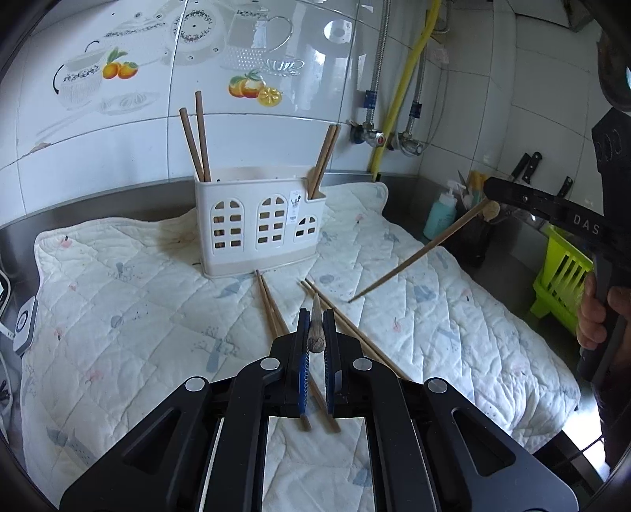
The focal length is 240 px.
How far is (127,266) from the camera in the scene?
30.4 centimetres

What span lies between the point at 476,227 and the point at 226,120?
0.56 m

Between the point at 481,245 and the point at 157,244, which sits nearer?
the point at 157,244

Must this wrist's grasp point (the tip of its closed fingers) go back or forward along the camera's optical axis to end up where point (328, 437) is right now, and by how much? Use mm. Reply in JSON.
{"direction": "forward", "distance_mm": 42}

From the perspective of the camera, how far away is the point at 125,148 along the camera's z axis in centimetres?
27.3

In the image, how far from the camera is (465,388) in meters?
0.22

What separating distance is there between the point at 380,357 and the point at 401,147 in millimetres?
492

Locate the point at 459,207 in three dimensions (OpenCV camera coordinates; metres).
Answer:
(0.353, -0.118, 0.526)

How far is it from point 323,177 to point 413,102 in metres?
0.30

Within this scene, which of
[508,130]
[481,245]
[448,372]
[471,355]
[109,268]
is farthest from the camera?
[508,130]

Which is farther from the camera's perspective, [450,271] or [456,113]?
[456,113]

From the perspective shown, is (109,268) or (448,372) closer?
(448,372)

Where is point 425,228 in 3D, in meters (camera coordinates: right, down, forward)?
(0.282, -0.070, 0.593)

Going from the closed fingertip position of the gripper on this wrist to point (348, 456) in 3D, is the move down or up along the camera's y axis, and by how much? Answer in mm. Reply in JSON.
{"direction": "down", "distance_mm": 143}

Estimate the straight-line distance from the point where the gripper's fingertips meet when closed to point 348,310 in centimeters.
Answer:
19.6

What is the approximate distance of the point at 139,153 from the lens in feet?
0.96

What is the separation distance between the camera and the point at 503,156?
1.913ft

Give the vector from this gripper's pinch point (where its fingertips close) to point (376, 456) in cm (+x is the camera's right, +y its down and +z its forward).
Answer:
(1.6, 1.9, -8.4)

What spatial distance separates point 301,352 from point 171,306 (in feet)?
0.84

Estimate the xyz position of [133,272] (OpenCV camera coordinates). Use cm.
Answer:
(-28.7, 2.8, 29.7)

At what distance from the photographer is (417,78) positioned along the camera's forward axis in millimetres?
438

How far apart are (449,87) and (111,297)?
88.9cm

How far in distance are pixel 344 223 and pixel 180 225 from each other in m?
0.34

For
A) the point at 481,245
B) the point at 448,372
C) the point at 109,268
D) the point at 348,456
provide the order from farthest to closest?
1. the point at 481,245
2. the point at 109,268
3. the point at 448,372
4. the point at 348,456

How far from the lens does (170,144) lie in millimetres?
316

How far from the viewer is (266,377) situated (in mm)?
73

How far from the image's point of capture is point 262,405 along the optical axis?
6.2cm
